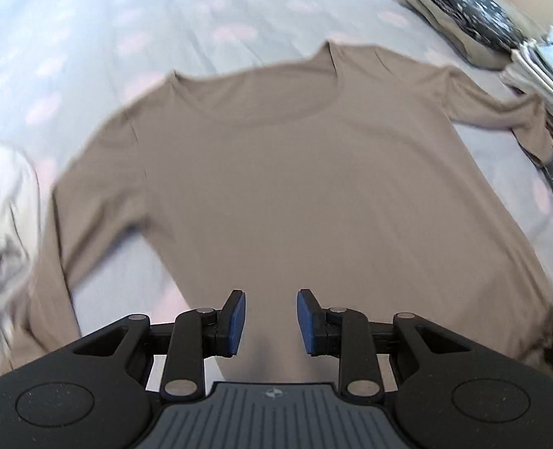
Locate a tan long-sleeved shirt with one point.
(292, 195)
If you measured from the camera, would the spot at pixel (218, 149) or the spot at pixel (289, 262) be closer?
spot at pixel (289, 262)
